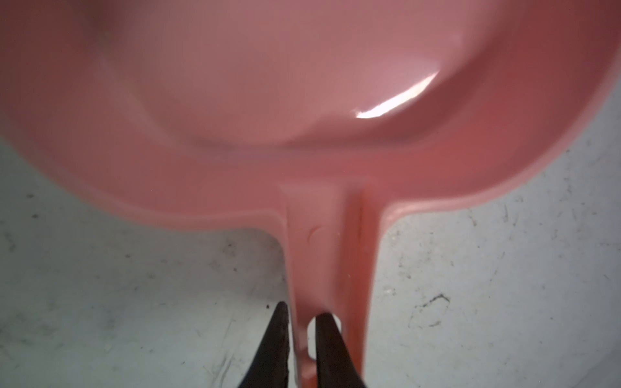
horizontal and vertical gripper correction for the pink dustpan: right: 0 centimetres; up: 7 centimetres
